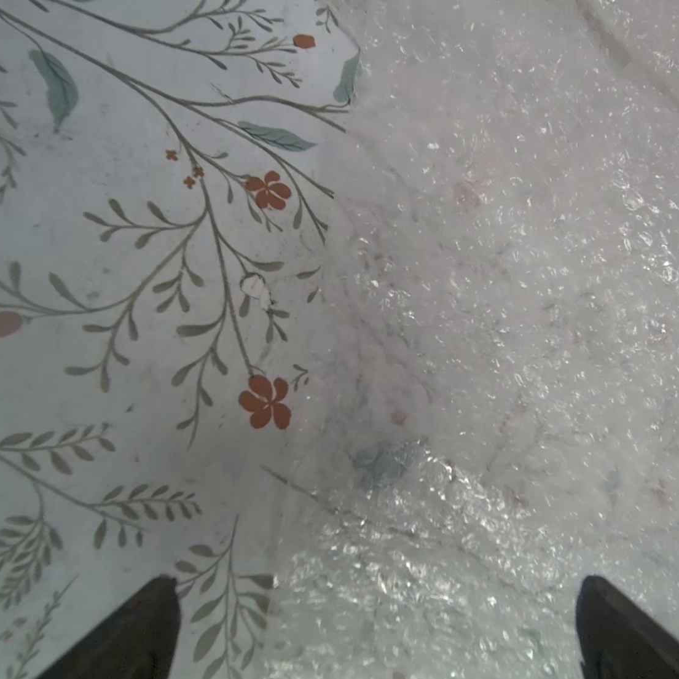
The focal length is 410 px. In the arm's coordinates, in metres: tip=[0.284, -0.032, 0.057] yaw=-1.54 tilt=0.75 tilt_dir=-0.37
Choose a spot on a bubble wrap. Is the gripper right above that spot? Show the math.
Bubble wrap: pixel (465, 606)
Where the gripper would land: (343, 553)
Offset right in the image ≈ 0.045 m
Offset up in the image ≈ -0.019 m
Image right, in the arm's axes = (cos(yaw), sin(yaw)) = (cos(-1.54), sin(-1.54)) = (0.031, -1.000)
Image up, in the arm's axes = (-sin(yaw), cos(yaw)) = (1.000, 0.031)
Move = offset right * image right + offset up * image up = 0.045 * (0.031, -1.000) + (-0.019) * (1.000, 0.031) = (-0.018, -0.046) m
New position = tip + move = (0.284, -0.032) + (-0.018, -0.046) = (0.266, -0.078) m
Length of the move = sqrt((-0.018)^2 + (-0.046)^2) = 0.049 m
Lined up (within 0.02 m)? 0.049 >= 0.02, so no
